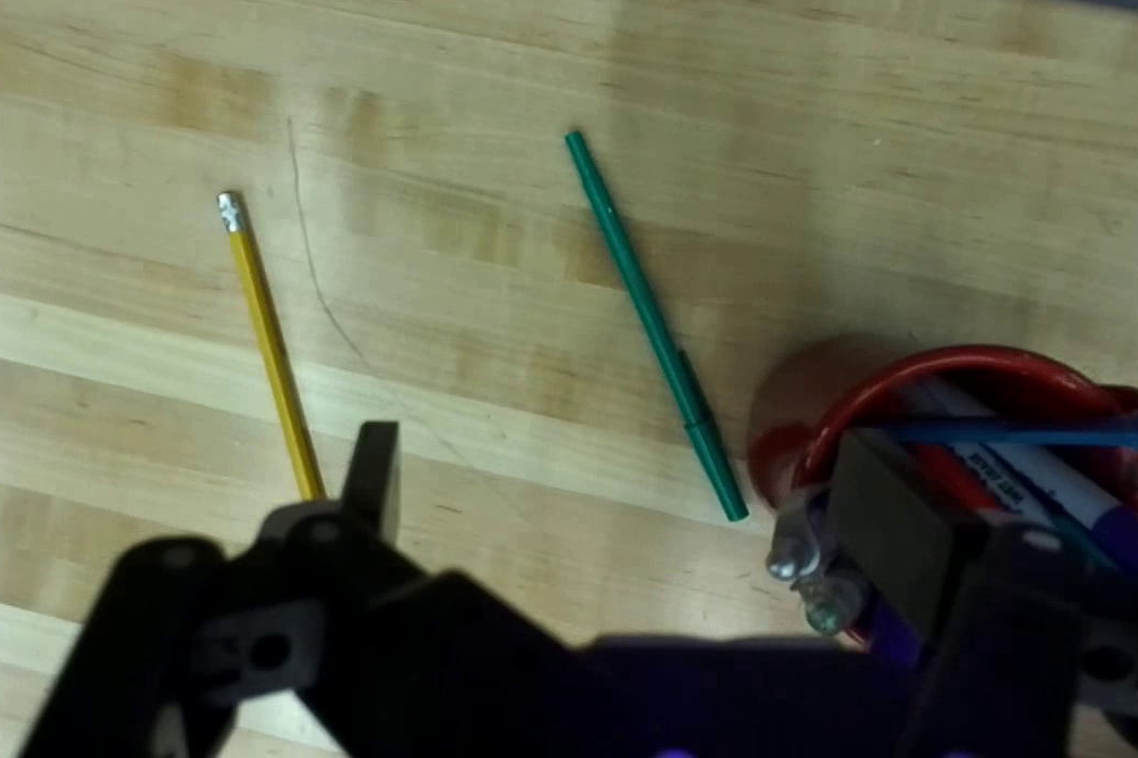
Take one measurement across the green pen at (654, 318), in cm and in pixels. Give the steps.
True span ≈ 15.4 cm
Edge pixels: (575, 131), (739, 519)
Apparent span = √((739 − 575)² + (519 − 131)²) = 421 px
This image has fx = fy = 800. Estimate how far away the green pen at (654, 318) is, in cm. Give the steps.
Depth = focal length × true span ÷ apparent span = 800 × 15.4 ÷ 421 = 29.3 cm
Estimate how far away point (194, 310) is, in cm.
31.5
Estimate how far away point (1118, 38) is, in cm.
26.6
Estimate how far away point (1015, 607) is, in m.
0.093
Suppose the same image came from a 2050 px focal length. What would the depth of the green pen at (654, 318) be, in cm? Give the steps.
Depth = focal length × true span ÷ apparent span = 2050 × 15.4 ÷ 421 = 75.0 cm
